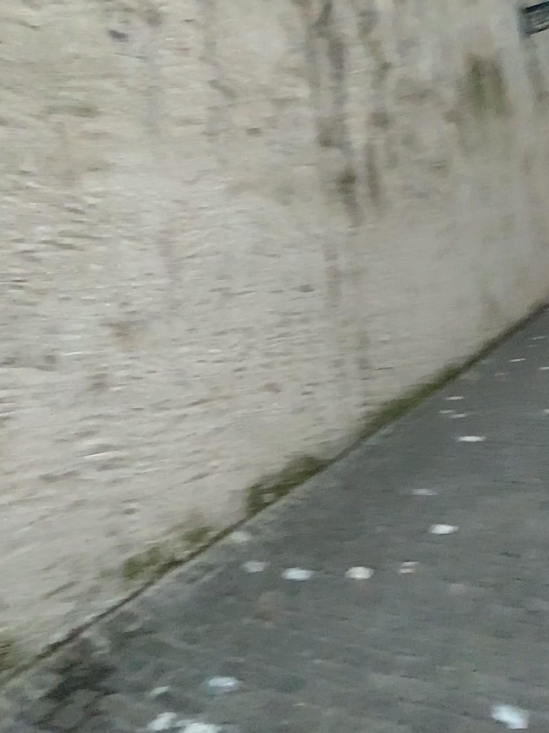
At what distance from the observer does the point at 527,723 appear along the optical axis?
6.92 ft

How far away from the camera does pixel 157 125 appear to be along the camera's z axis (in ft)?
10.2

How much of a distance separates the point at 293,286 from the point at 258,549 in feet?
4.61

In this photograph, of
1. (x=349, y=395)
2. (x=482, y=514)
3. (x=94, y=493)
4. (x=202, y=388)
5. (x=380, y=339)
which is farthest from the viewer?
(x=380, y=339)

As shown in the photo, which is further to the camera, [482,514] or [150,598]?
[482,514]

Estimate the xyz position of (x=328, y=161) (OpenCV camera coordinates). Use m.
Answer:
(0.32, -1.21, 4.33)

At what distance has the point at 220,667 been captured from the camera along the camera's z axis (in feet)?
7.98

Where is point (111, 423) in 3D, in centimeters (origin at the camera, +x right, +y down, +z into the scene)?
(-61, 21, 280)

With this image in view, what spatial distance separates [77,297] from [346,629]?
1510 mm

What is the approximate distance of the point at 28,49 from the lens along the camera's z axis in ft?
8.36

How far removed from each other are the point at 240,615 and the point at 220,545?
588mm

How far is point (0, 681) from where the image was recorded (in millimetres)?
2340

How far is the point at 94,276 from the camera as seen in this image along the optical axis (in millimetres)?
2774

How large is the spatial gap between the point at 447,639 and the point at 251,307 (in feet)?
5.76

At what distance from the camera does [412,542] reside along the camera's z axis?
3254mm

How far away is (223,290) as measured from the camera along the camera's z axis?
3.44 m

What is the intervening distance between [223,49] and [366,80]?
1561 millimetres

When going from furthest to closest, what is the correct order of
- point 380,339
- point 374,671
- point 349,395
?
point 380,339
point 349,395
point 374,671

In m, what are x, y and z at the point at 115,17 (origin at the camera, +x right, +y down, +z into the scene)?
(-0.64, -1.41, 2.92)

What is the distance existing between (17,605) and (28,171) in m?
1.45

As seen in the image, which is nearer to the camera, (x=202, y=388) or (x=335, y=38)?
(x=202, y=388)

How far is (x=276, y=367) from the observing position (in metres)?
3.76
